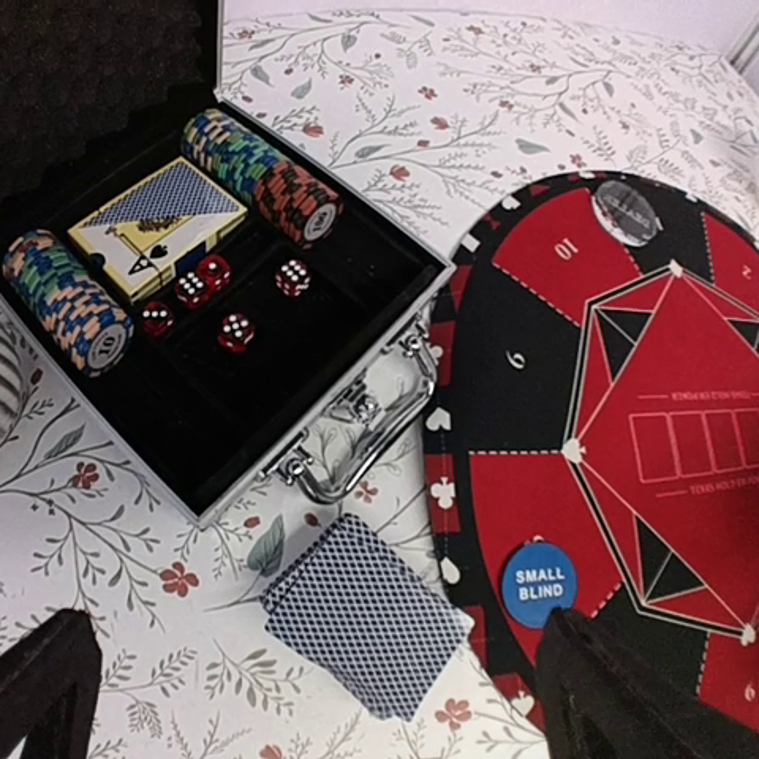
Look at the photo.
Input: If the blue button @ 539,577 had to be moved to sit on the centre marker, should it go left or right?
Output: left
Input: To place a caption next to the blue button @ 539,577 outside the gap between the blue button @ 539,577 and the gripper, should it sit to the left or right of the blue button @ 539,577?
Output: right
